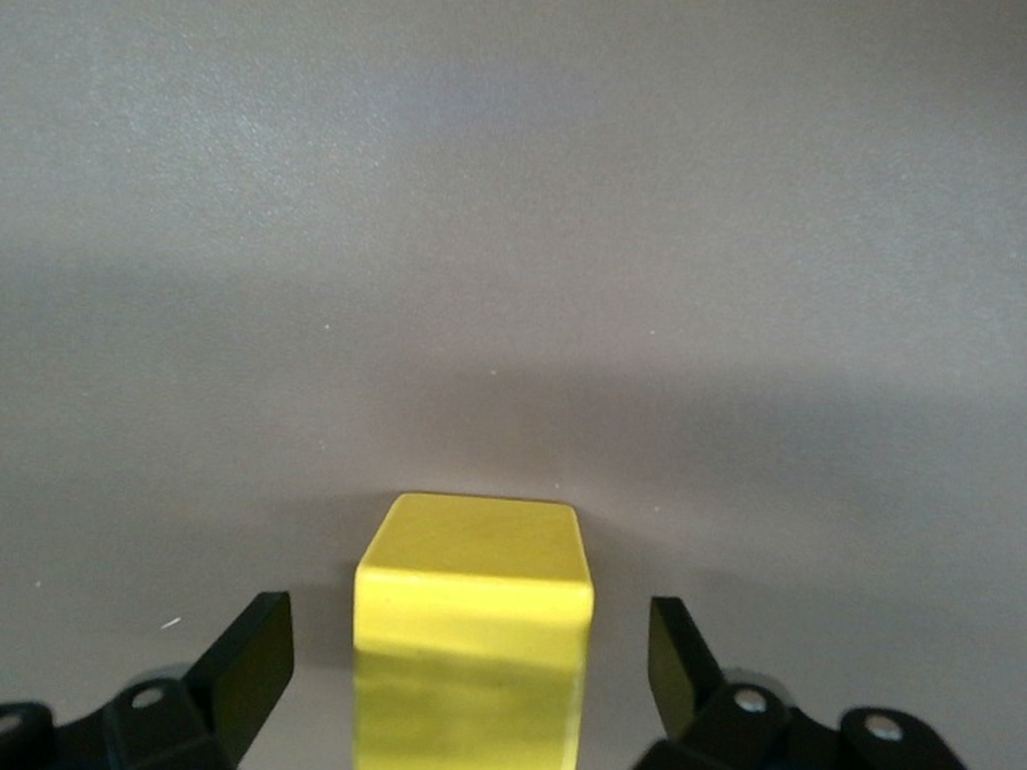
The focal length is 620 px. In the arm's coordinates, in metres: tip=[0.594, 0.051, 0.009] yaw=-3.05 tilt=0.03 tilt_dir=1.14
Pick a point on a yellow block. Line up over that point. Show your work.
Yellow block: at (475, 634)
Where the gripper would land: (476, 613)
Gap right in the image ≈ 0.002 m
Gap up in the image ≈ 0.013 m, after correcting for the viewing angle (in raw pixels, the point is below the landing spot)
Image right, in the arm's axes = (cos(yaw), sin(yaw)) = (cos(-3.05), sin(-3.05)) = (-0.996, -0.091)
Image up, in the arm's axes = (-sin(yaw), cos(yaw)) = (0.091, -0.996)
Move = gap right × image right + gap up × image up = 0.002 × (-0.996, -0.091) + 0.013 × (0.091, -0.996) = (-0.001, -0.013) m
Goal = tip + move = (0.594, 0.051) + (-0.001, -0.013) = (0.593, 0.038) m
Distance to move = √((-0.001)² + (-0.013)²) = 0.013 m
Lined up to begin with (within 0.02 m)? 0.013 < 0.02, so yes
